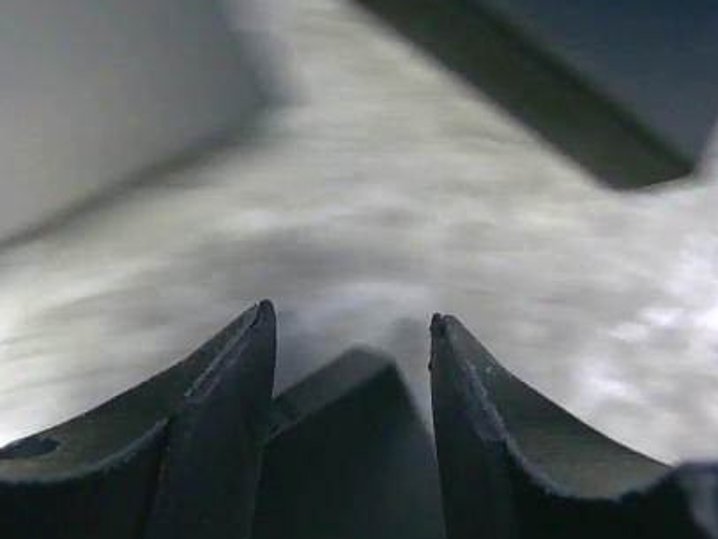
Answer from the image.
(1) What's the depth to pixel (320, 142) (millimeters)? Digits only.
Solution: 167
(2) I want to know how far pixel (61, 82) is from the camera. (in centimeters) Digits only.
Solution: 12.6
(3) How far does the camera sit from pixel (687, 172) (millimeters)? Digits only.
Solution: 161
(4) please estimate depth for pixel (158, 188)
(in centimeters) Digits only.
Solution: 15.5
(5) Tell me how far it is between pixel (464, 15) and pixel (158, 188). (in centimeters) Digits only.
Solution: 7.7
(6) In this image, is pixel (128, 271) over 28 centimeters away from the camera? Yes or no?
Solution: no
